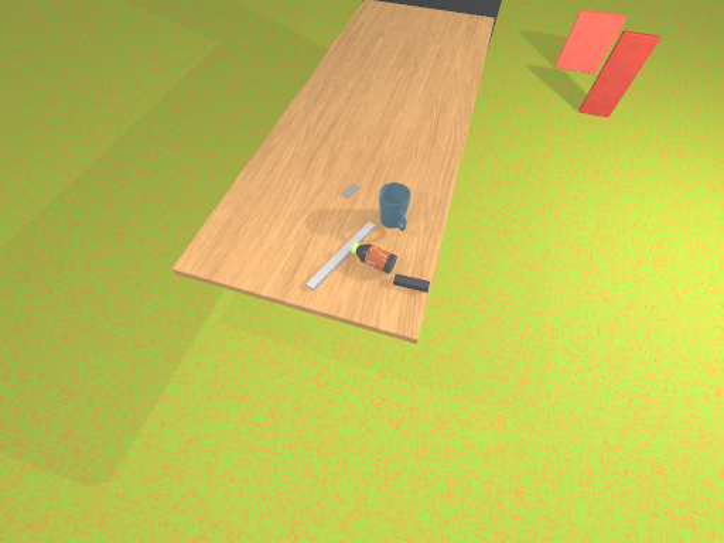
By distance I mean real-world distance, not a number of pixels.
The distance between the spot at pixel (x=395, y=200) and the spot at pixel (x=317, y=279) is 34 centimeters.
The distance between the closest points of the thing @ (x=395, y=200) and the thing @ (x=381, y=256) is 8 centimeters.
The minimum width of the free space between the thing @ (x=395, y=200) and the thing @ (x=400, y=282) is 13 centimeters.
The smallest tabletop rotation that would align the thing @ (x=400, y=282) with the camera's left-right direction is 15 degrees.
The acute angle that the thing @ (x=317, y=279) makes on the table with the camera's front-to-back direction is 37 degrees.
